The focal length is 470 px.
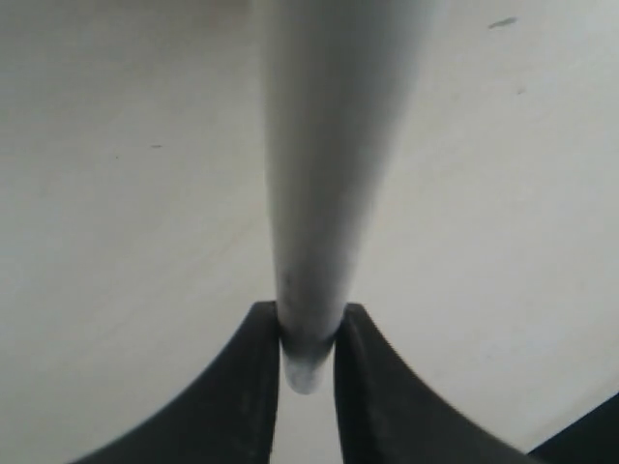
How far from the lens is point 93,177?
0.668ft

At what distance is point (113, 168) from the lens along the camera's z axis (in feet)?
0.670

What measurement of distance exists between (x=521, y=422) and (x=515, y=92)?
17.6cm

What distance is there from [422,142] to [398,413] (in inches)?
6.62

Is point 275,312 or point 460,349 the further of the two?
point 460,349

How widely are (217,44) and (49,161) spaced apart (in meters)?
0.085

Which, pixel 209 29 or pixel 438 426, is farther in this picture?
pixel 209 29

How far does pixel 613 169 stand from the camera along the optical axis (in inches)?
9.48

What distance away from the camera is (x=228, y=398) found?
0.074 metres

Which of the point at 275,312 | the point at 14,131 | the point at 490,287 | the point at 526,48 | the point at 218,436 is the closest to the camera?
the point at 218,436

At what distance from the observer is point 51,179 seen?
0.660 feet

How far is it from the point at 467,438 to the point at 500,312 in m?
0.199

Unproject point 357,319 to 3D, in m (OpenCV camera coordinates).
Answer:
(0.011, 0.024, 0.105)

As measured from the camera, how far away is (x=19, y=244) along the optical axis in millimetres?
205

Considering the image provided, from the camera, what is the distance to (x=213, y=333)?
8.88 inches

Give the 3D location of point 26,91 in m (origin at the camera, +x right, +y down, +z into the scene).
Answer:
(-0.112, -0.048, 0.193)

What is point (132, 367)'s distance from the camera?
0.731 ft

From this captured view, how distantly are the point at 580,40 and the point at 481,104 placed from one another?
0.180ft

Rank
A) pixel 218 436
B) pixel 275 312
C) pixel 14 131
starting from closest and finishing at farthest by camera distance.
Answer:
pixel 218 436 → pixel 275 312 → pixel 14 131

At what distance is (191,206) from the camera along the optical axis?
0.212 metres

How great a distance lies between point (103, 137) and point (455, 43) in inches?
6.25

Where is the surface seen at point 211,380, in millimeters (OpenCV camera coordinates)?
(-16, 28, 80)

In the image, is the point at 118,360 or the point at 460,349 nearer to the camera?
the point at 118,360
